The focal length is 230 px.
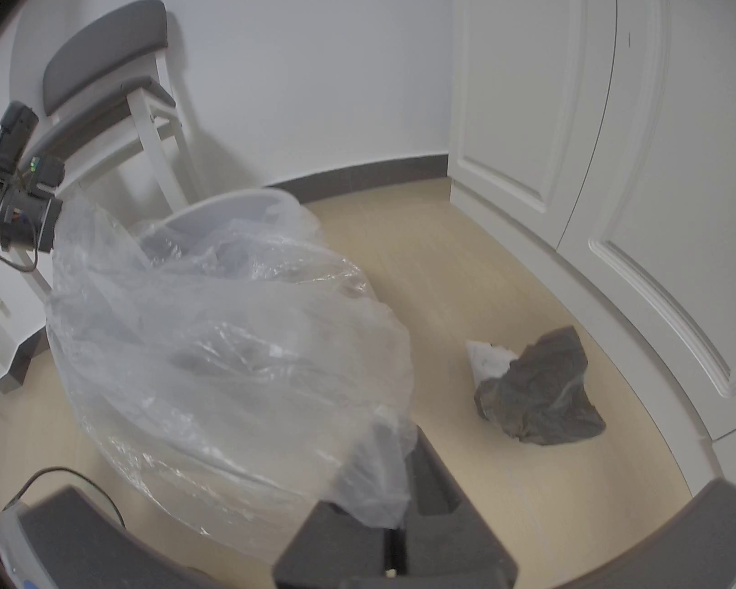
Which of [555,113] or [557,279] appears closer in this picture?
[555,113]

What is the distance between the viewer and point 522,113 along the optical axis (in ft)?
0.977

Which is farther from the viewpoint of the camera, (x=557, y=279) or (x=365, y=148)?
(x=365, y=148)

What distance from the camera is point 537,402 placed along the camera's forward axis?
14.5cm

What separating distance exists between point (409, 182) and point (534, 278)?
0.583 metres

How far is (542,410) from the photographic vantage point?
139 millimetres

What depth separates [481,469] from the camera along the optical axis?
0.212 metres

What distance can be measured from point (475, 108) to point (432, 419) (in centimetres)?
60.7

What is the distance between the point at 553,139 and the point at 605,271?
0.223 m

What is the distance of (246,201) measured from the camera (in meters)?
0.225

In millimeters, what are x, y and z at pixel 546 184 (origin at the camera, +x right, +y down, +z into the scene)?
(299, -191, 311)

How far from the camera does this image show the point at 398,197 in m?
0.730

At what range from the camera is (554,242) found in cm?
33.1

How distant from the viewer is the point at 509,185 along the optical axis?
1.317 feet

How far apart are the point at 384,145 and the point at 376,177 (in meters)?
0.115

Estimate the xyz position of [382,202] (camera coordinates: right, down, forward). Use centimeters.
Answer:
(4.2, -29.1, 71.2)

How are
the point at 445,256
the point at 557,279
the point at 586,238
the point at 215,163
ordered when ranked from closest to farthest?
the point at 586,238, the point at 557,279, the point at 445,256, the point at 215,163

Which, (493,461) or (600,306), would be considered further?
(600,306)

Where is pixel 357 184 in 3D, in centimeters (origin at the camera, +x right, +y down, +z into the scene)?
(-4.1, -37.8, 77.1)

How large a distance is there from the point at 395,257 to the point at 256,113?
1.903 ft

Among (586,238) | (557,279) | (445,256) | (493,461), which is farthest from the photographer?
(445,256)

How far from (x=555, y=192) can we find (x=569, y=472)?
0.417 meters

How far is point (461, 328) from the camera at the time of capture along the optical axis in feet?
1.168
